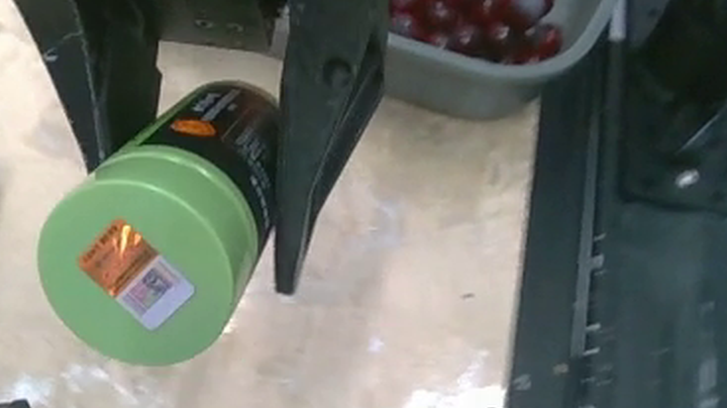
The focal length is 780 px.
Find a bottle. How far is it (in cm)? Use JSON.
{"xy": [157, 236], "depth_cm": 17.8}
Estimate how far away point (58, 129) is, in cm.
46.1
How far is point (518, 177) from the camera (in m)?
0.463
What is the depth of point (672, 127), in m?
0.465
